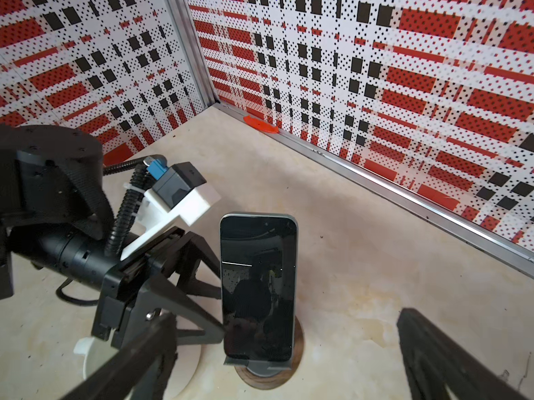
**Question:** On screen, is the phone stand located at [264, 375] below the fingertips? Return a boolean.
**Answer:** True.

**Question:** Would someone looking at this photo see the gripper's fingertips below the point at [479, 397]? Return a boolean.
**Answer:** False.

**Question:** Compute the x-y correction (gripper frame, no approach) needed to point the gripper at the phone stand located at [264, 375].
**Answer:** Shift 2.7 cm to the left and 20.9 cm down.

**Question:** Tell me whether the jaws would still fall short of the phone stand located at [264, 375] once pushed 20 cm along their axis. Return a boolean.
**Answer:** false

